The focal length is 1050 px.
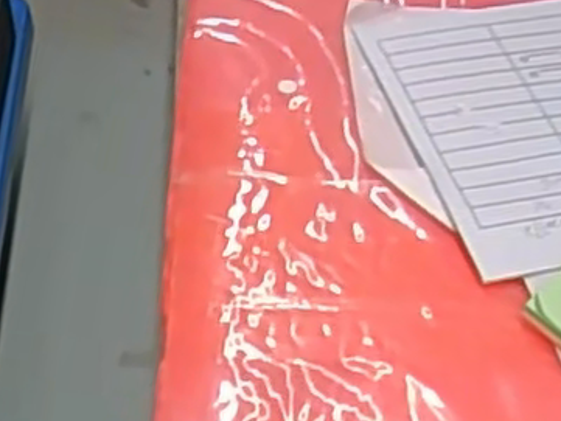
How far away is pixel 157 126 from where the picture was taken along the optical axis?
1627 millimetres

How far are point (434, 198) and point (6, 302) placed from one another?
3.730ft

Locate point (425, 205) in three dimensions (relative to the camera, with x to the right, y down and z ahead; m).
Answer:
(0.055, -0.002, 0.399)

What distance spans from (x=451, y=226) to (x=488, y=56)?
0.099m

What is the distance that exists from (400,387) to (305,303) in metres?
0.045

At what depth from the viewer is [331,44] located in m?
0.470

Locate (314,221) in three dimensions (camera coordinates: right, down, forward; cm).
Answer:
(1.3, 0.4, 39.2)

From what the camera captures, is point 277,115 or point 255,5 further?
point 255,5

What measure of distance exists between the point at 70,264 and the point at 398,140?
113.3cm

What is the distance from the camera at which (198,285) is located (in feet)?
1.208

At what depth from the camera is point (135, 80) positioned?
1.650 m

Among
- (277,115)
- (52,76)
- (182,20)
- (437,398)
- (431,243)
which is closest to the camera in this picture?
(437,398)

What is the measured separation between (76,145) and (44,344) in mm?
333

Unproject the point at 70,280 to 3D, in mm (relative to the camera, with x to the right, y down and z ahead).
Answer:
(-294, 98, 1470)

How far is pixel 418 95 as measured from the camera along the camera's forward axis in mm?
437

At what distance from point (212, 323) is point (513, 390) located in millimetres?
103

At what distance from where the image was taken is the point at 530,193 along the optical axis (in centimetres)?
40.4

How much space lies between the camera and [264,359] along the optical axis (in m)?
0.350

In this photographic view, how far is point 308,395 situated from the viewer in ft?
1.116

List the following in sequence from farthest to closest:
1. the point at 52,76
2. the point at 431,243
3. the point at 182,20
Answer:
the point at 52,76, the point at 182,20, the point at 431,243

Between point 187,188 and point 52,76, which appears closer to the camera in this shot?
point 187,188

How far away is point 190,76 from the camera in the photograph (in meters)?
0.453

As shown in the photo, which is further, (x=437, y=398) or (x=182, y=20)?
(x=182, y=20)
